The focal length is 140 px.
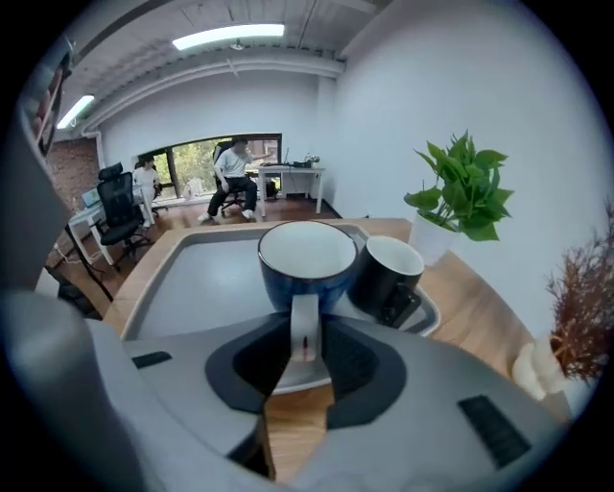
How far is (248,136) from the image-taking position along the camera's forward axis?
7.995ft

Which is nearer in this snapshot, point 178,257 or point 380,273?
point 380,273

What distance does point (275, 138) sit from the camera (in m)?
2.55

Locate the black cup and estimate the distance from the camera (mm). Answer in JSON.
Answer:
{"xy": [388, 273], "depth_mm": 133}

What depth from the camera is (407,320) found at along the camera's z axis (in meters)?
0.16

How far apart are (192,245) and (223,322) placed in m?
0.19

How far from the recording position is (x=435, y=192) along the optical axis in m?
0.20

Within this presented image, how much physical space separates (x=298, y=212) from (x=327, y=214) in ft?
1.72

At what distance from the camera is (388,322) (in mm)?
138

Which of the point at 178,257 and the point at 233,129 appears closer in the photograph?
the point at 178,257

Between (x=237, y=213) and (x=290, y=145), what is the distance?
175.6 centimetres

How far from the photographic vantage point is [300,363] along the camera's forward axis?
12.2 cm

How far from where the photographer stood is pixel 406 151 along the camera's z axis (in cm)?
92.7

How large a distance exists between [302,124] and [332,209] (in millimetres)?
1826

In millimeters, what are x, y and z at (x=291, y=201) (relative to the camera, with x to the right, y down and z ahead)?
(-365, -938, 3101)

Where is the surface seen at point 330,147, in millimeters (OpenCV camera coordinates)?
(393, -1666, 2218)

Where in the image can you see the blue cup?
[308,261]

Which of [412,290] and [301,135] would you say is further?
[301,135]

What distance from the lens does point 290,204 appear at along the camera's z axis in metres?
2.95
